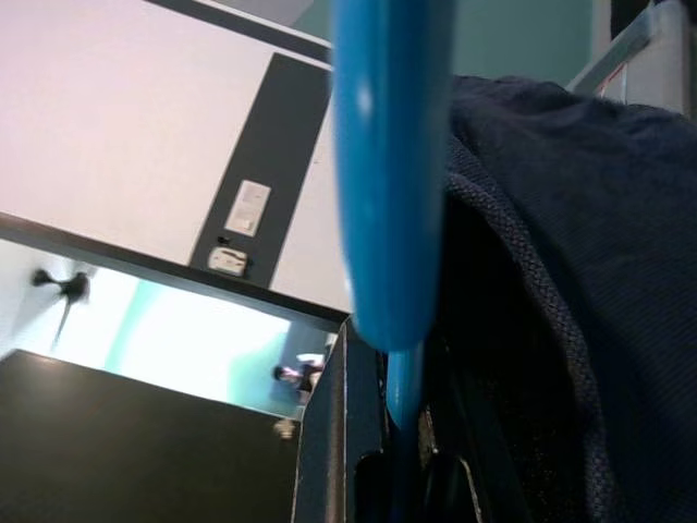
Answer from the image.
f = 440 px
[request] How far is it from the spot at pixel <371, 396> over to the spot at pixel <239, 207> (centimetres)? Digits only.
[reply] 107.9
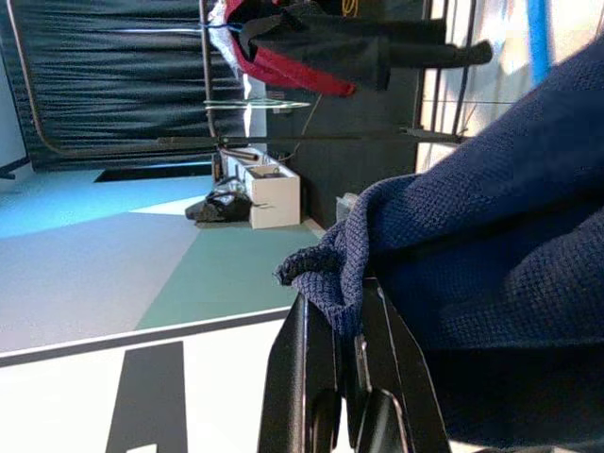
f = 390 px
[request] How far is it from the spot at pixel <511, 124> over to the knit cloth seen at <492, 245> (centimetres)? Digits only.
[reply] 2.8
